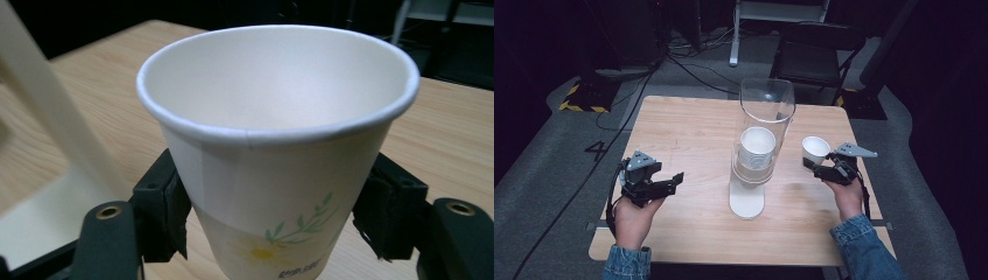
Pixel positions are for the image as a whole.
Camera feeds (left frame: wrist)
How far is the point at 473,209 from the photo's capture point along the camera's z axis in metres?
0.062

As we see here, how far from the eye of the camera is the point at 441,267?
61mm

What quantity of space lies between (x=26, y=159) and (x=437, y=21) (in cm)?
216.2

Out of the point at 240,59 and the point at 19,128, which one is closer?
the point at 240,59

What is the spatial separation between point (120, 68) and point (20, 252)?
1.090 ft

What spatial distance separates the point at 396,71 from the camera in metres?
0.063

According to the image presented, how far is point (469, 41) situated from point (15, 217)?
4.195 ft

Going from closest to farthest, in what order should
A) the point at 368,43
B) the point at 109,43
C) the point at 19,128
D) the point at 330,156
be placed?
the point at 330,156 → the point at 368,43 → the point at 19,128 → the point at 109,43

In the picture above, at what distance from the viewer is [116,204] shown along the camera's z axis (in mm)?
67

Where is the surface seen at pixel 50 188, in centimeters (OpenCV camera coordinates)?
(-18.8, 4.6, 24.2)

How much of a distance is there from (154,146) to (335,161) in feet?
0.890

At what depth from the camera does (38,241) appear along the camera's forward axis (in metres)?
0.203

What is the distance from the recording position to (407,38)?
70.55 inches

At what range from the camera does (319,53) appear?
8.4 centimetres

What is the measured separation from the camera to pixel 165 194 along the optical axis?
0.069 meters

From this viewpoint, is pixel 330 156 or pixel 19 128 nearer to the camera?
pixel 330 156

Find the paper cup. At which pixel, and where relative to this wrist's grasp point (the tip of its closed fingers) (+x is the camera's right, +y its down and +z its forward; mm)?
(280,153), offset (-3, -6, -68)

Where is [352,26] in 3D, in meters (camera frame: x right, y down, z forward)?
(0.820, -0.881, 1.934)
